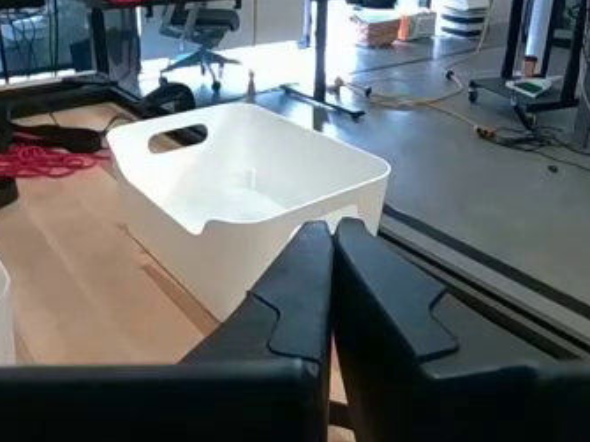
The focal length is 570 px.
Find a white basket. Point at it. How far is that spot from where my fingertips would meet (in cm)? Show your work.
Where the fingertips would meet: pixel (338, 248), depth ≈ 10.9 cm
White basket: pixel (222, 196), depth ≈ 51.4 cm
Ahead = object depth - fingertip depth = 51.4 - 10.9 = 40.5 cm
Right of the fingertips ≈ -6.4 cm
Down from the fingertips ≈ 2.3 cm
Straight-line distance = √(ahead² + right² + down²) = √(40.5² + (-6.4)² + 2.3²) = 41.1 cm
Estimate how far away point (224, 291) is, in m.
0.344
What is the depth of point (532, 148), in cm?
303.1
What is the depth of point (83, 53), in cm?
332.3
